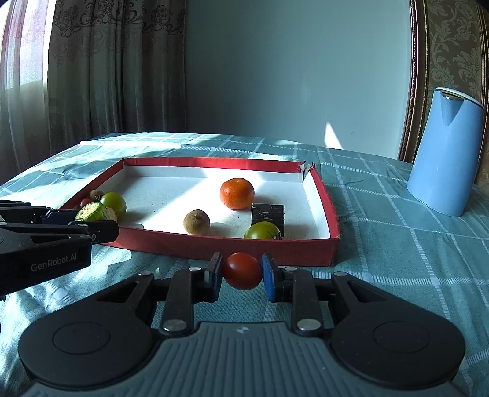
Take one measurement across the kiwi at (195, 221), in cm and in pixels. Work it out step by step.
Real size ≈ 2.8 cm
Endpoints: (183, 220), (210, 223)
Size in the image = √((210 − 183)² + (223 − 220)²) = 27 px
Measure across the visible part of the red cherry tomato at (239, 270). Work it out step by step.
Real size ≈ 2.3 cm
Endpoints: (224, 262), (260, 281)
Size in the image = √((260 − 224)² + (281 − 262)²) = 41 px
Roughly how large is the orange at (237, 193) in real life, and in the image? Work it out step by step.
Real size ≈ 4.3 cm
Endpoints: (220, 193), (254, 193)
Size in the image = 254 − 220 = 34 px
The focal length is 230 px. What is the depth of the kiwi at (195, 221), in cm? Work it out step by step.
Distance = focal length × real size ÷ size in the image = 230 × 2.8 ÷ 27 = 23.9 cm
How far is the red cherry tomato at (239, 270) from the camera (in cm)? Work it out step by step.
Distance = focal length × real size ÷ size in the image = 230 × 2.3 ÷ 41 = 12.9 cm
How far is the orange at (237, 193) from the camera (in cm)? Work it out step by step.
Distance = focal length × real size ÷ size in the image = 230 × 4.3 ÷ 34 = 29.1 cm
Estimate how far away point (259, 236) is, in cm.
20.6
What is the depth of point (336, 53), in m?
0.82
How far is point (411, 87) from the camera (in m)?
0.64
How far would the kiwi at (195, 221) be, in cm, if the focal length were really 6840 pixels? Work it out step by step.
Distance = focal length × real size ÷ size in the image = 6840 × 2.8 ÷ 27 = 709.3 cm
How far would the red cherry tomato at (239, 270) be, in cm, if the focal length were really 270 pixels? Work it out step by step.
Distance = focal length × real size ÷ size in the image = 270 × 2.3 ÷ 41 = 15.1 cm
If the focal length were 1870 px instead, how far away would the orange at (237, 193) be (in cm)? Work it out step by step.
Distance = focal length × real size ÷ size in the image = 1870 × 4.3 ÷ 34 = 236.5 cm
